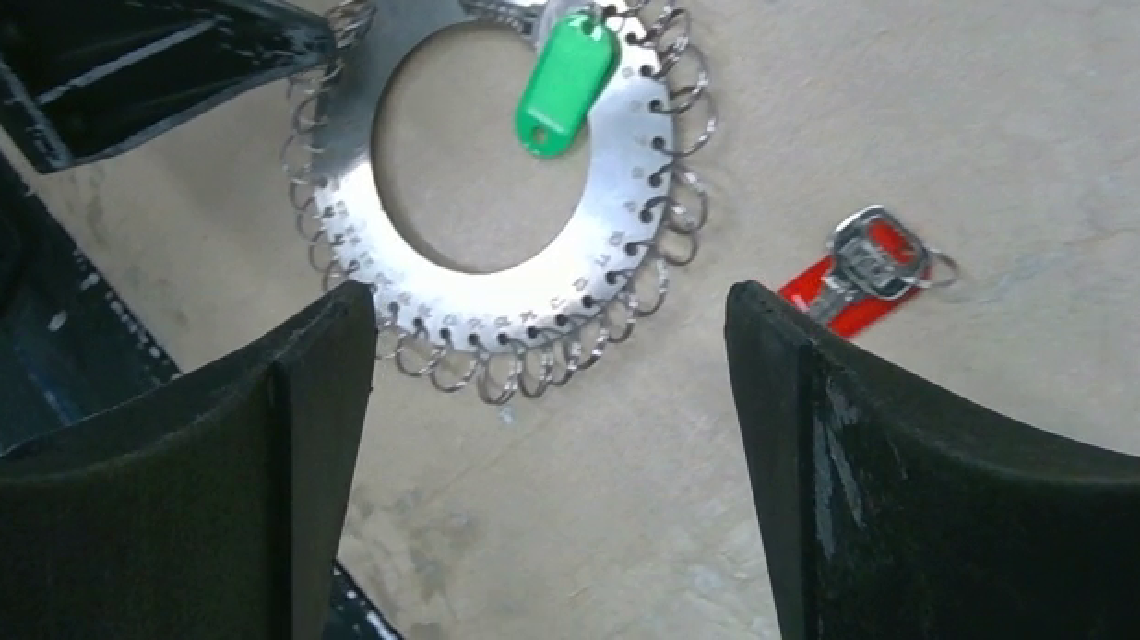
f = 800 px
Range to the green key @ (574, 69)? 0.251 m
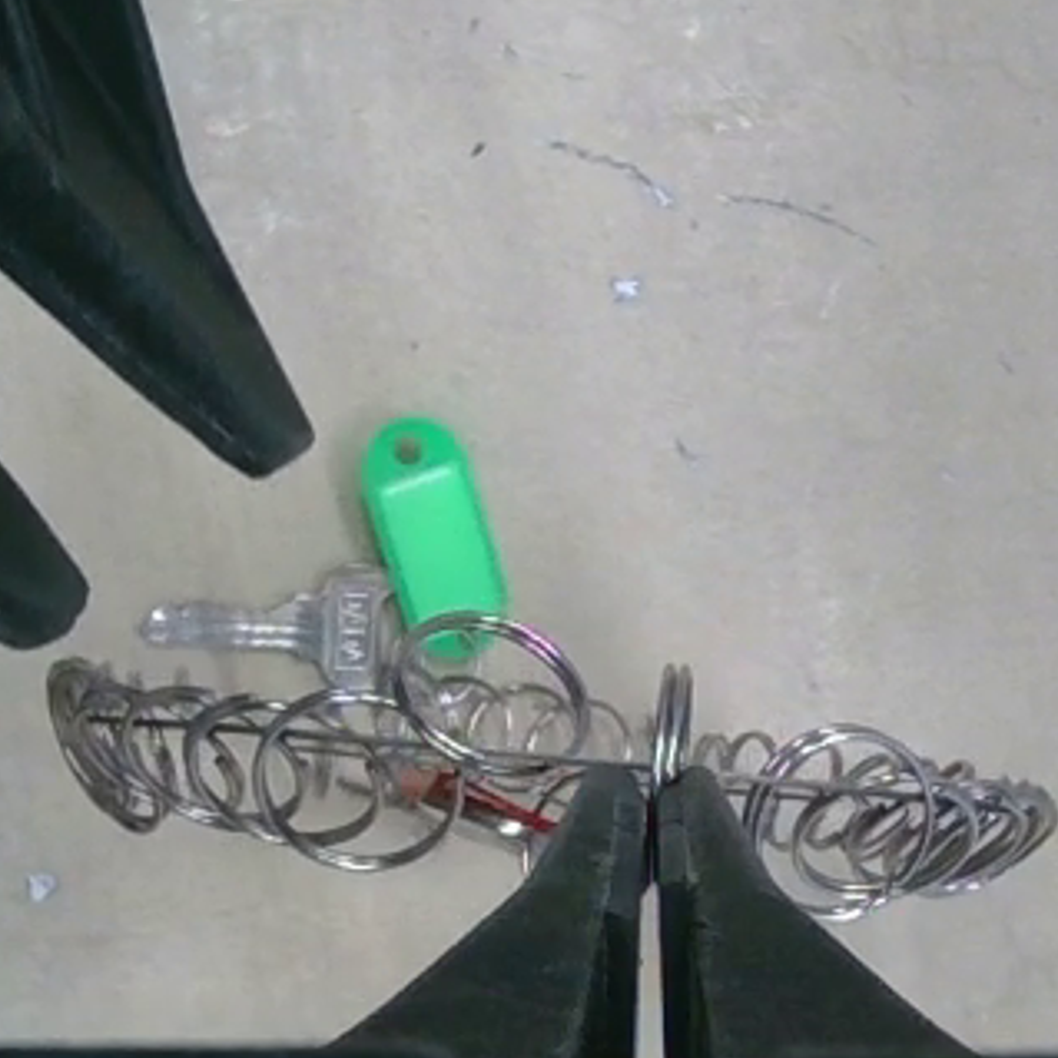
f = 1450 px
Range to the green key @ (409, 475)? 0.280 m
